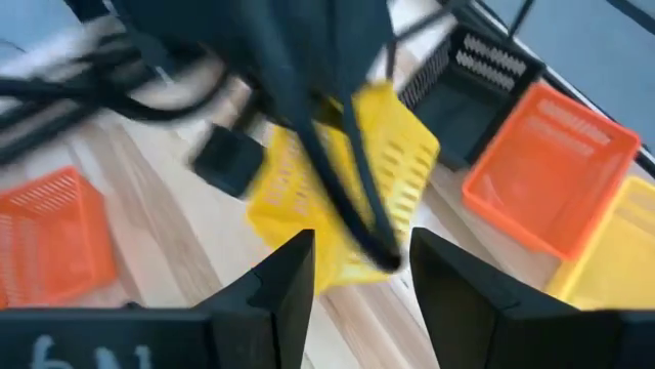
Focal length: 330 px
Operator: Assuming the fingertips can cover 0.61 m in a straight line, is the yellow basket seen at column 606, row 281 too far for them to reach? (yes/no)
Robot: No
Operator: To be centred horizontally in the shot, must the black basket seen at column 463, row 92 move to the right or to the left?
Robot: Left
Operator: In the displayed image, does the yellow basket seen at column 606, row 281 lie down or up relative to the black basket seen at column 463, row 92?
Robot: Down
